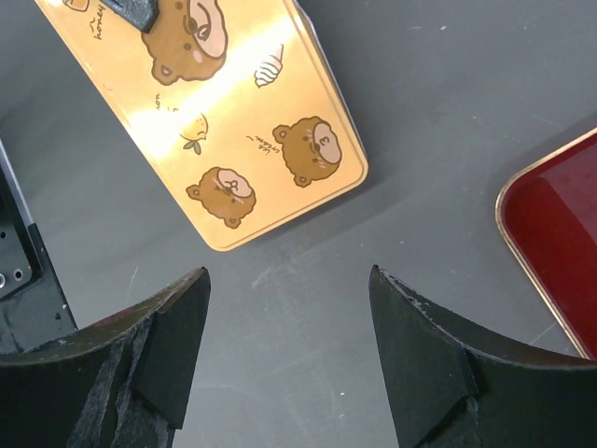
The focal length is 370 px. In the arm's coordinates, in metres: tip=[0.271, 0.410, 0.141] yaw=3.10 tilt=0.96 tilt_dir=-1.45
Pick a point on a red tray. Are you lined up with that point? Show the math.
Red tray: at (546, 210)
Spot straight below the gripper: (328, 266)
Gap right in the picture ≈ 0.144 m
Gap up in the picture ≈ 0.039 m
Picture right, in the arm's axes = (cos(yaw), sin(yaw)) = (cos(3.10), sin(3.10)) = (-0.999, 0.042)
Picture up, in the arm's axes = (-sin(yaw), cos(yaw)) = (-0.042, -0.999)
Move = gap right · picture right + gap up · picture up = 0.144 · (-0.999, 0.042) + 0.039 · (-0.042, -0.999) = (-0.145, -0.033) m
Goal = tip + move = (0.271, 0.410) + (-0.145, -0.033) = (0.126, 0.377) m
Distance to move = √((-0.145)² + (-0.033)²) = 0.149 m
Lined up (within 0.02 m)? 0.149 ≥ 0.02, so no
